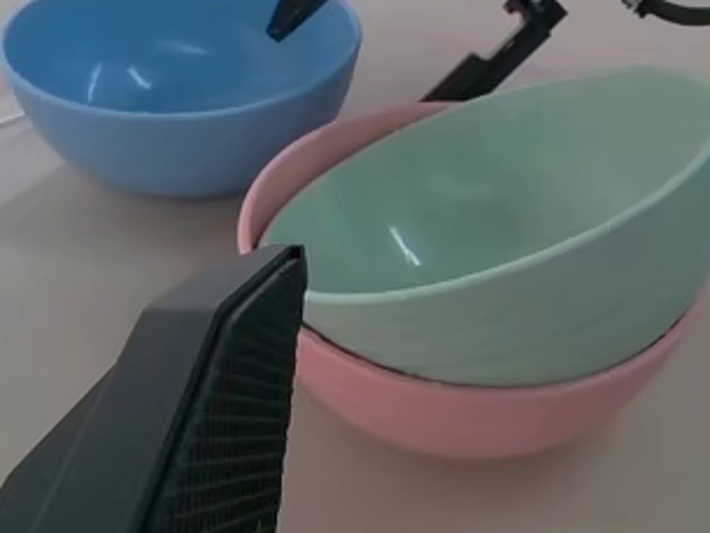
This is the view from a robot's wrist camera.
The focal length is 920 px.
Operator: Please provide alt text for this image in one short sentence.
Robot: Colourful bowls rest on a pale surface beside black robotic gripper parts.
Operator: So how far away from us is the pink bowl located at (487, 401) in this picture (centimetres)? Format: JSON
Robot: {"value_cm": 21}
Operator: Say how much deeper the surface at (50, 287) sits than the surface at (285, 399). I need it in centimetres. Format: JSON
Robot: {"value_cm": 23}
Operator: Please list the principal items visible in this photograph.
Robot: Three bowls and black gripper parts
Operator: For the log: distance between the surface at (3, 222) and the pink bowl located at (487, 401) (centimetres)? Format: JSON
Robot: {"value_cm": 22}
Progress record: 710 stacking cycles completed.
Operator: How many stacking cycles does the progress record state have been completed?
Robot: 710 stacking cycles
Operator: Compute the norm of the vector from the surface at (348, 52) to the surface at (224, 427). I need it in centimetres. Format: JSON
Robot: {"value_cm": 28}
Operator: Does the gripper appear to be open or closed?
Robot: It appears open
